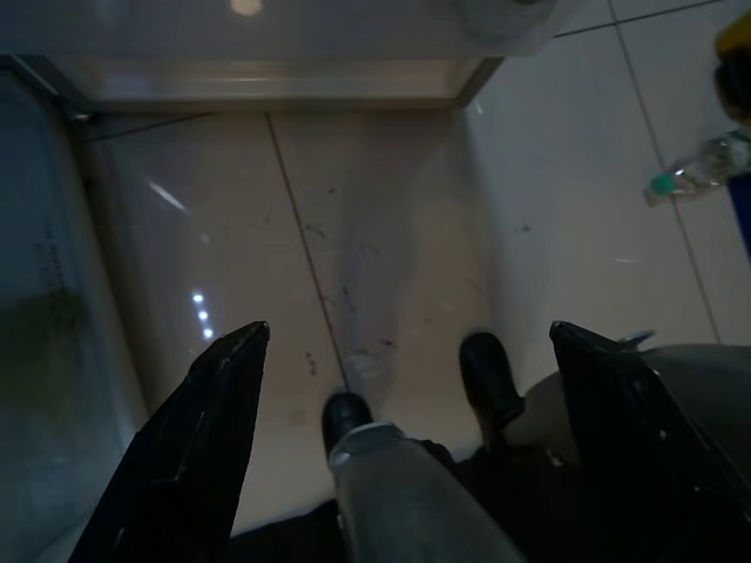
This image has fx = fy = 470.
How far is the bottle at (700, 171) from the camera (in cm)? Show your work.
Actual size ≈ 5.8 cm
Endpoints: (693, 152), (708, 189)
Size in the image = √((708 - 693)² + (189 - 152)²) = 40 px
Distance from the camera = focal length · actual size / size in the image = 470 · 5.8 / 40 = 68.2 cm
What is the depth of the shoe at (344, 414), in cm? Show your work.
Actual size ≈ 6.3 cm
Endpoints: (323, 431), (364, 400)
Size in the image = √((364 - 323)² + (431 - 400)²) = 51 px
Distance from the camera = focal length · actual size / size in the image = 470 · 6.3 / 51 = 58.1 cm
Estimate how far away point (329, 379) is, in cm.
59.3
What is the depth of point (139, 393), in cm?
49.6
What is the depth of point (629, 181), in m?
0.650
